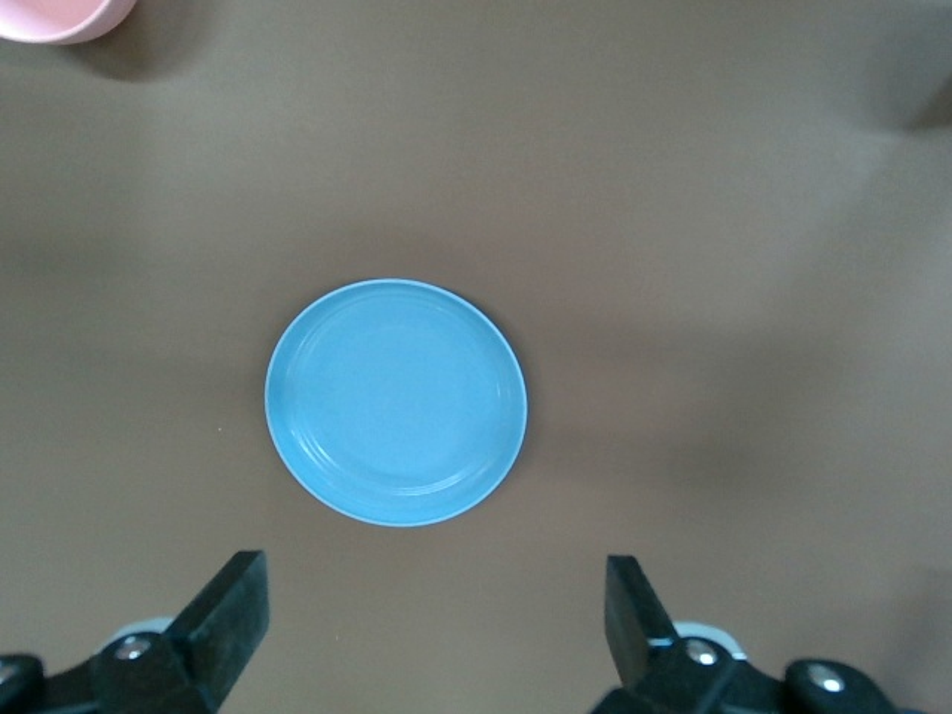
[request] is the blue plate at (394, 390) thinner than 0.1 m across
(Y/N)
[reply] N
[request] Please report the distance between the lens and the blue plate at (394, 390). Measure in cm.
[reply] 45.3 cm
